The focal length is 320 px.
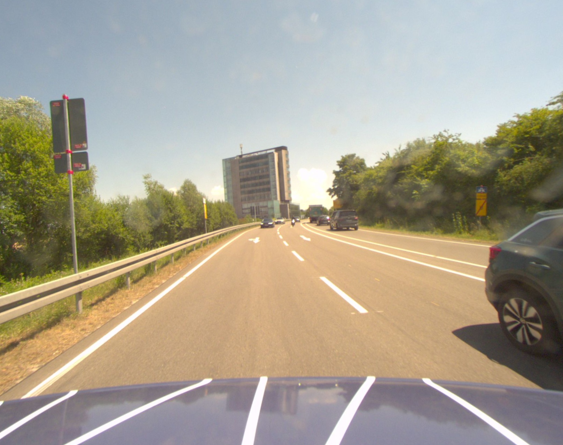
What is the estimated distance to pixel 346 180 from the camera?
55461 mm

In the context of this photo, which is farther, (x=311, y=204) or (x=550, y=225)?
(x=311, y=204)

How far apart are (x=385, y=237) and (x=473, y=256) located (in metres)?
16.7

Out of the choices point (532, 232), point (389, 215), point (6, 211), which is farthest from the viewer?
point (389, 215)

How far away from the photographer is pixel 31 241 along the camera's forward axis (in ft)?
59.7

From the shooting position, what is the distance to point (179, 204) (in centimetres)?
4137

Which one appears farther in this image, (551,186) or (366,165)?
(366,165)

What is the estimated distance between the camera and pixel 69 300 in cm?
480

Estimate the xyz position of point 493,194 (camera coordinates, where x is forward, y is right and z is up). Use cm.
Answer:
(2075, 1329, 175)

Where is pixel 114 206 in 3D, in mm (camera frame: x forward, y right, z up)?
(28312, -15445, 1455)

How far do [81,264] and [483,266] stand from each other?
2682cm

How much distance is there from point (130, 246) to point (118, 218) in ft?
21.3

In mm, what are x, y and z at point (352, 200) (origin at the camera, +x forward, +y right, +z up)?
(55014, 11903, 3769)

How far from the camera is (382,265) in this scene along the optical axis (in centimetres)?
1021

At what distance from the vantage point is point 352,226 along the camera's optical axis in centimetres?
2765

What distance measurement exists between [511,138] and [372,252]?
42.9ft

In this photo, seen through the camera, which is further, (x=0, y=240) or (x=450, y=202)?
(x=450, y=202)

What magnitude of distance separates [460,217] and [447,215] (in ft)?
9.20

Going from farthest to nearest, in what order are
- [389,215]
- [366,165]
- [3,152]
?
[366,165], [389,215], [3,152]

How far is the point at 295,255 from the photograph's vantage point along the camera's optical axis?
43.3ft

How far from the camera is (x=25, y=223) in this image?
15.9m

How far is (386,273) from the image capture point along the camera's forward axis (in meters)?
8.76

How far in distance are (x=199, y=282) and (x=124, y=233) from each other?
2295 cm
